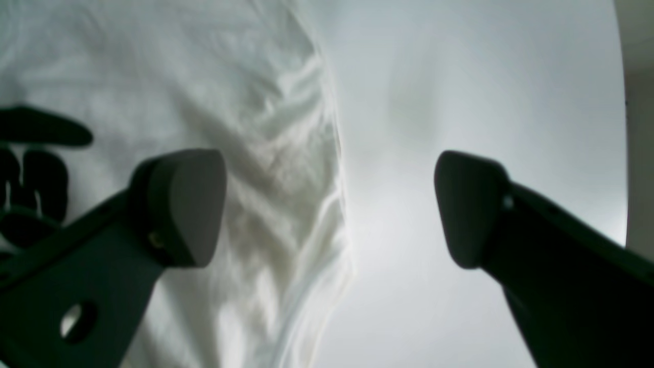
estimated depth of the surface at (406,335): 259 millimetres.
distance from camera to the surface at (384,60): 262 millimetres.
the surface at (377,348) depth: 252 millimetres.
